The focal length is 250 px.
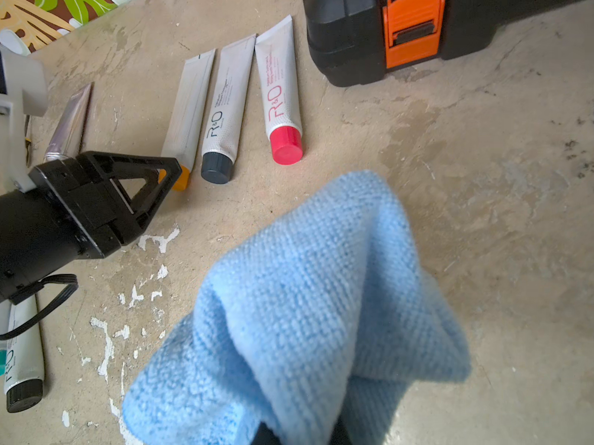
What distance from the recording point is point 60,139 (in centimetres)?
36.5

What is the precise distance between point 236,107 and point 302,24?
11.4 centimetres

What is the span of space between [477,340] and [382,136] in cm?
15.4

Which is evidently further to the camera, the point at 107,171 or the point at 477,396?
the point at 107,171

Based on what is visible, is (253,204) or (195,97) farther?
(195,97)

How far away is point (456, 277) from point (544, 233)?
2.30 inches

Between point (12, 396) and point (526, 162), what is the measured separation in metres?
0.529

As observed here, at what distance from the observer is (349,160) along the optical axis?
217 mm

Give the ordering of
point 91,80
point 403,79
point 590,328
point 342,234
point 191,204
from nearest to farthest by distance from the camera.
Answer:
1. point 342,234
2. point 590,328
3. point 403,79
4. point 191,204
5. point 91,80

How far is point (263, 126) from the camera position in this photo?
0.261 meters

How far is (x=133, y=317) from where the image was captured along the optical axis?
0.274m

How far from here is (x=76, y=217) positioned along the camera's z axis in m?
0.168

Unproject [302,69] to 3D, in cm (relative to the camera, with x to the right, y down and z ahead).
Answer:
(0.5, -14.7, 25.7)

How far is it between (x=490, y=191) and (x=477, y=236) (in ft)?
0.102

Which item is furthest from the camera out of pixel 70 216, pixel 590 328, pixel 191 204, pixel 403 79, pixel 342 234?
pixel 191 204

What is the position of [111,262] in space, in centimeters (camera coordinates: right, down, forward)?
(-22.7, 4.6, 30.6)

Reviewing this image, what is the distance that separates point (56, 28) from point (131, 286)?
24.24 inches

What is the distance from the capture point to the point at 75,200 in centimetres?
16.8

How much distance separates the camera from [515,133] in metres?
0.175

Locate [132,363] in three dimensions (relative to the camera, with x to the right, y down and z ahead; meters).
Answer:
(-0.172, 0.138, 0.262)

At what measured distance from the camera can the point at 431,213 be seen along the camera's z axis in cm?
18.5

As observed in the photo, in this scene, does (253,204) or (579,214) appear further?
(253,204)

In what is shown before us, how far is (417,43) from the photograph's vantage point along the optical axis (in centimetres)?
17.7
